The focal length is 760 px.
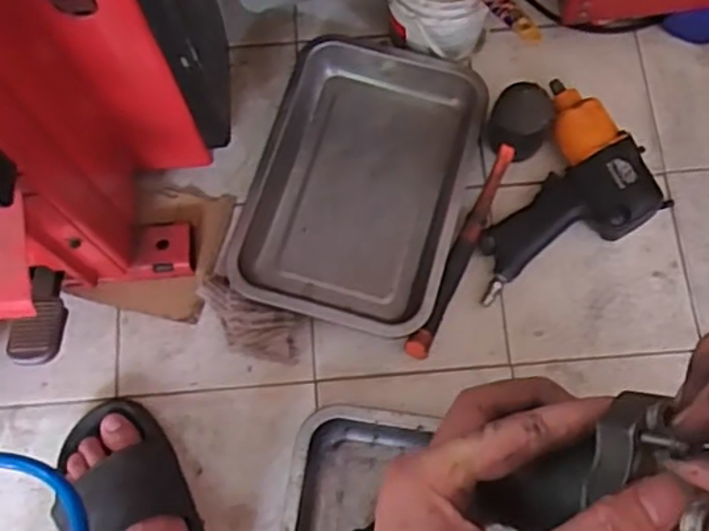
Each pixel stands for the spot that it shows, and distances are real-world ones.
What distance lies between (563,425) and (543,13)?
0.751 metres

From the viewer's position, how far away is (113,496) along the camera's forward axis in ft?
2.271

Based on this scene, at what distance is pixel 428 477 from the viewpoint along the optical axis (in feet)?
0.852

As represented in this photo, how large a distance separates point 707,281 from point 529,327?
0.200m

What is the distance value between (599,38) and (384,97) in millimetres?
273

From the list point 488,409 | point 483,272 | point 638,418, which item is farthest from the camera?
point 483,272

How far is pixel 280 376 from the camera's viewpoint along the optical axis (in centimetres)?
78.3

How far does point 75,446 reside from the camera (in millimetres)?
746

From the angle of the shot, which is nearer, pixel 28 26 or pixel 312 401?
pixel 28 26

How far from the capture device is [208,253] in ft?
2.688

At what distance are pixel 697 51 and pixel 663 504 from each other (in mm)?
803

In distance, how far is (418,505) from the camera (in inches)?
9.87

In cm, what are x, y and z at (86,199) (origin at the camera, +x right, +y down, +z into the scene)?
(-23.4, -5.8, 67.5)

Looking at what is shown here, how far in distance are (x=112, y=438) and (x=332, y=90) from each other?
1.453 feet

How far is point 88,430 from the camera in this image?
2.469 feet

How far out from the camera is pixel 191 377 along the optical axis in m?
0.792

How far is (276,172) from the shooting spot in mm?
824

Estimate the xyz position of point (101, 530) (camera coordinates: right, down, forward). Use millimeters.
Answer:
(-220, 232, 674)

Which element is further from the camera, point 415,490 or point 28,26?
point 28,26

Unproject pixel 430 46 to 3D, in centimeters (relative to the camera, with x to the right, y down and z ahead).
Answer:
(8.4, -24.0, 82.5)

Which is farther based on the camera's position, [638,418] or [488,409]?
[488,409]

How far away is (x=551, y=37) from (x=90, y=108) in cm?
54.0

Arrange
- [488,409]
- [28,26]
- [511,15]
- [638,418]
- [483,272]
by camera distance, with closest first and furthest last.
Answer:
[638,418], [488,409], [28,26], [511,15], [483,272]
